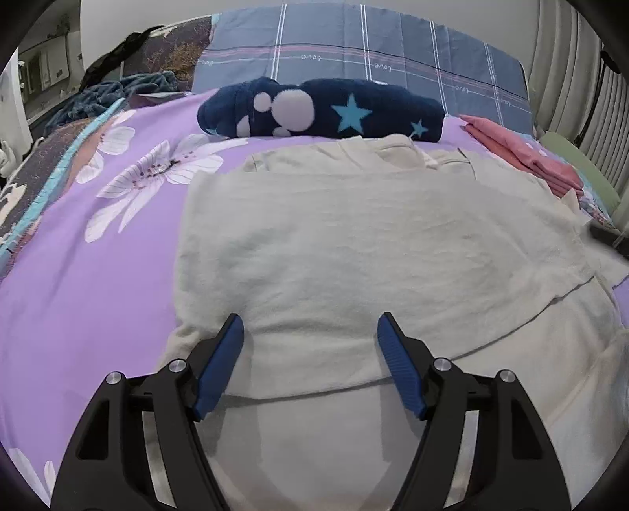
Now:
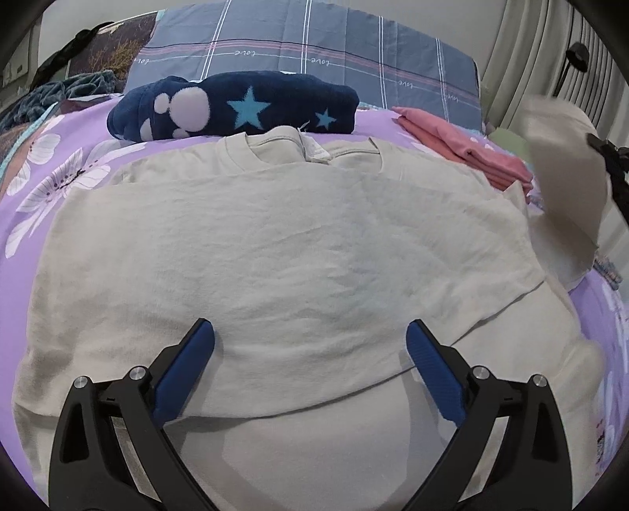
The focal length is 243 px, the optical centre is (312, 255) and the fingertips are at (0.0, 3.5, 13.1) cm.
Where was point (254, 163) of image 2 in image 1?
[384, 165]
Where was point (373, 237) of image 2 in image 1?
[484, 232]
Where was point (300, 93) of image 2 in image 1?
[398, 104]
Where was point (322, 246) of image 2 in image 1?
[457, 236]
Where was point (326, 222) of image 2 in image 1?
[456, 217]
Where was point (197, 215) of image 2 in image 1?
[352, 204]
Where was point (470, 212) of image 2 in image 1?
[540, 216]
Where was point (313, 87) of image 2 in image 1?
[407, 99]
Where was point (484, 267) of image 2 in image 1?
[552, 261]
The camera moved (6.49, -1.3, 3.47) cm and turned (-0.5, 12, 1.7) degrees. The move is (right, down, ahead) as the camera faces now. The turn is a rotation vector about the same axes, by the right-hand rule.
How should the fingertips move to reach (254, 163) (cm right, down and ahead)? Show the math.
Same point in image 1: (384, 165)
Lens distortion: too large to triangulate
Estimated depth ≈ 17.6 cm
Right of the camera ≈ -4.5 cm
Down from the camera ≈ -7.2 cm
From the fingertips = (right, down, depth) - fingertips = (-4.5, -7.2, 17.6) - (0.0, 3.5, 13.1) = (-4.5, -10.7, 4.5) cm
Between the fingers? no
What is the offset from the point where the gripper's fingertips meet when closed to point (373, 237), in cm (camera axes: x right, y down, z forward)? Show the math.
Same point in image 1: (484, 232)
Lens distortion: too large to triangulate
Estimated depth ≈ 15.1 cm
Right of the camera = (x - centre x) × depth / focal length = (373 - 312) × 15.1 / 243 = 3.8 cm
Down from the camera = (y - centre y) × depth / focal length = (237 - 255) × 15.1 / 243 = -1.1 cm
From the fingertips = (right, down, depth) - fingertips = (3.8, -1.1, 15.1) - (0.0, 3.5, 13.1) = (3.8, -4.6, 2.0) cm
Between the fingers? no
